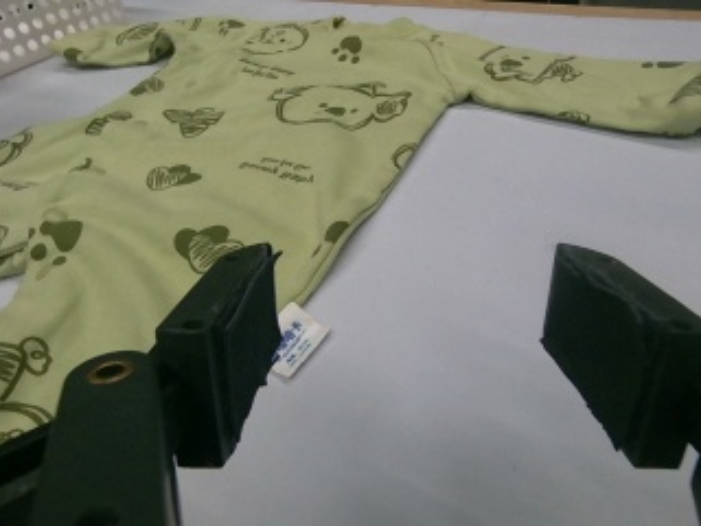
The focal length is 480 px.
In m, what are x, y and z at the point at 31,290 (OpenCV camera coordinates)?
(-0.131, 0.011, 0.202)

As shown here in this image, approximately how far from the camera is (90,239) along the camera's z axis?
21.4cm

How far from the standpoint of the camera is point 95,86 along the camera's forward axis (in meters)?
0.402

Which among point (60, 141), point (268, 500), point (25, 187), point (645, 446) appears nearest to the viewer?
point (645, 446)

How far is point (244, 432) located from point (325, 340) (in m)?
0.042

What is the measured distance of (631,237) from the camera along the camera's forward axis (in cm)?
19.5

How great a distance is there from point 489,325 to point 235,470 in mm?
98

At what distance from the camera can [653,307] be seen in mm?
71

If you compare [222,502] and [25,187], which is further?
[25,187]

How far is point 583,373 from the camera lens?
0.284 feet

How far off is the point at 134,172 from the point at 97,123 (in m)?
0.076

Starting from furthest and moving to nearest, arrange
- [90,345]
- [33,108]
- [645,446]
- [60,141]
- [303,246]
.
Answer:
[33,108] → [60,141] → [303,246] → [90,345] → [645,446]

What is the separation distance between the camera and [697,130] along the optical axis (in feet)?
0.777

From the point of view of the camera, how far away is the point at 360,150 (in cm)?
26.5

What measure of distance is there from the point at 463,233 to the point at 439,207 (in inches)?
0.88

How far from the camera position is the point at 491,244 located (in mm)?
203

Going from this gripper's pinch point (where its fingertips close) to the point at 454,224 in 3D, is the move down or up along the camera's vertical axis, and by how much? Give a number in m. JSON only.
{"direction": "up", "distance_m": 0.024}

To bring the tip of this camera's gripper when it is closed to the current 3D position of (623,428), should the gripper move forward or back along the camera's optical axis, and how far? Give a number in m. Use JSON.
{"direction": "back", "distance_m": 0.037}

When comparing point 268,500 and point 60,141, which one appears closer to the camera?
point 268,500

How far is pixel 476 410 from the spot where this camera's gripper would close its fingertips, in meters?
0.059

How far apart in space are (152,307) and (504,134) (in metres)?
0.203

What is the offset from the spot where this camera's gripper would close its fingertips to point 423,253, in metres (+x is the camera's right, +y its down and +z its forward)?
(0.017, -0.011, 0.092)

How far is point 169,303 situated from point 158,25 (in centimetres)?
40.1

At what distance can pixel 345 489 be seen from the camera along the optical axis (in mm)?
136

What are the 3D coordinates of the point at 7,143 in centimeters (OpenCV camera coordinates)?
(-21.3, -7.4, 30.5)

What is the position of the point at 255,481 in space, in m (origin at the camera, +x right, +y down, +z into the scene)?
(-0.028, 0.064, 0.142)

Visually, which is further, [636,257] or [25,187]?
[25,187]
